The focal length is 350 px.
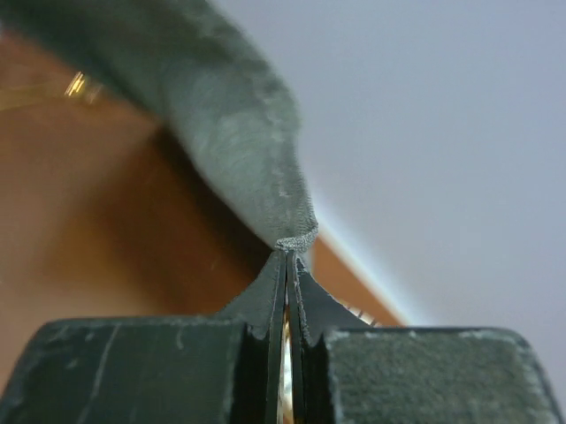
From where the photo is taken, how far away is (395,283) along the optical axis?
676mm

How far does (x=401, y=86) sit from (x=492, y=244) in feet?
0.881

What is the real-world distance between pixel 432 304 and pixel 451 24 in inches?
18.07

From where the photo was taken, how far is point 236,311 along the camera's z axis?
8.4 cm

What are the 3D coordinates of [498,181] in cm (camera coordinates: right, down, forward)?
(28.3, -4.9, 46.9)

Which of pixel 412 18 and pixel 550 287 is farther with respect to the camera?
pixel 550 287

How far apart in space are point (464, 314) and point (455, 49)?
0.430 metres

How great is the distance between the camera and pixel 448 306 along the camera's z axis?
618 mm

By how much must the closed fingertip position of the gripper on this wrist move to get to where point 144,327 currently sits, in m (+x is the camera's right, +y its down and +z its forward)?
(-0.013, -0.007, -0.115)

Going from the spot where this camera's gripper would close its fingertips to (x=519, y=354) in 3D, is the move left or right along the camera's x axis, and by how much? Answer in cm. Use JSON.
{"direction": "right", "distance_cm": 2.3}

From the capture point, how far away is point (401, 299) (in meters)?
0.679

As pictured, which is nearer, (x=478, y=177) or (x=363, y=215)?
(x=478, y=177)

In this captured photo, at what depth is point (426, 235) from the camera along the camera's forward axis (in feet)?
1.912

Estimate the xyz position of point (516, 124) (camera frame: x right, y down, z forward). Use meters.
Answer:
(0.280, -0.115, 0.425)

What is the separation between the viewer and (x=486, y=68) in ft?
1.374

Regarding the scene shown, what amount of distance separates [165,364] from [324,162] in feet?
2.103

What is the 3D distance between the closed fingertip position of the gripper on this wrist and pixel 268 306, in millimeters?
62

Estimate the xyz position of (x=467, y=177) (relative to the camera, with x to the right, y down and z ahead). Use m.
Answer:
(0.253, -0.058, 0.494)

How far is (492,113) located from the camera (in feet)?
1.433

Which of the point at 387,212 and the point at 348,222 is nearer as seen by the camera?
the point at 387,212

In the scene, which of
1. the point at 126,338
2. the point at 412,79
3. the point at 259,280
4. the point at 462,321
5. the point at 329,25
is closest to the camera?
the point at 126,338

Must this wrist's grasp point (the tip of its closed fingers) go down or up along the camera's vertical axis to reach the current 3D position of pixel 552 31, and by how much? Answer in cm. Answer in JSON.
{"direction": "up", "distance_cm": 21.7}

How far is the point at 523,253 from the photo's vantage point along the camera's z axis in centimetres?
48.9

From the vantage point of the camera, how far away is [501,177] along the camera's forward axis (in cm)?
46.3

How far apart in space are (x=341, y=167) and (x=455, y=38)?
271 millimetres

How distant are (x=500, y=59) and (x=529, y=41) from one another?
3.1cm

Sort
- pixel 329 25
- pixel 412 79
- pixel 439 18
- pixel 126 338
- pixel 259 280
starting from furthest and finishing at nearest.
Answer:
pixel 329 25 → pixel 412 79 → pixel 439 18 → pixel 259 280 → pixel 126 338
